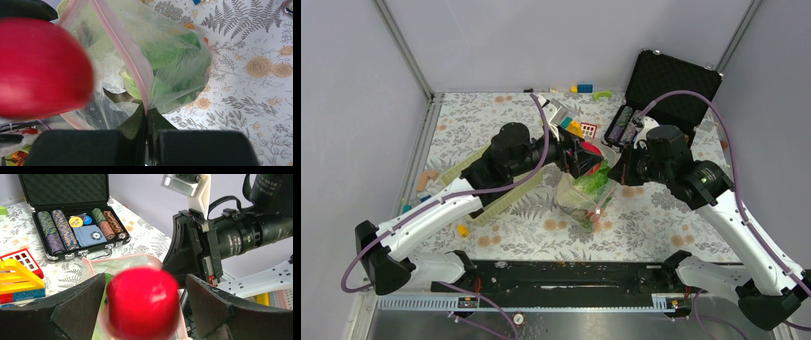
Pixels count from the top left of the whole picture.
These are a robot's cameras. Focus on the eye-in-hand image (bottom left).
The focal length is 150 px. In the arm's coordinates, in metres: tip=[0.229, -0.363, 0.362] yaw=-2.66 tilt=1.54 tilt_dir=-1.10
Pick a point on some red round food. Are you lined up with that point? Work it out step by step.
Red round food: at (143, 301)
Spot straight below the gripper: (101, 338)
Error right in the picture: about -0.010 m (as if seen from straight overhead; perspective puts the point's pixel right of the landing spot)
Error up in the picture: about -0.036 m (as if seen from straight overhead; perspective puts the point's pixel above the landing spot)
Picture right, in the arm's axes = (cos(yaw), sin(yaw)) = (cos(-2.66), sin(-2.66)) = (-0.886, -0.463)
Picture up, in the arm's axes = (-sin(yaw), cos(yaw)) = (0.463, -0.886)
Move = error right * picture right + error up * picture up = -0.010 * (-0.886, -0.463) + (-0.036) * (0.463, -0.886) = (-0.008, 0.037) m
Goal = tip + move = (0.229, -0.363) + (-0.008, 0.037) = (0.221, -0.326) m
Length of the move = sqrt((-0.008)^2 + 0.037^2) = 0.038 m
Lined up (within 0.02 m)? 0.038 >= 0.02, so no
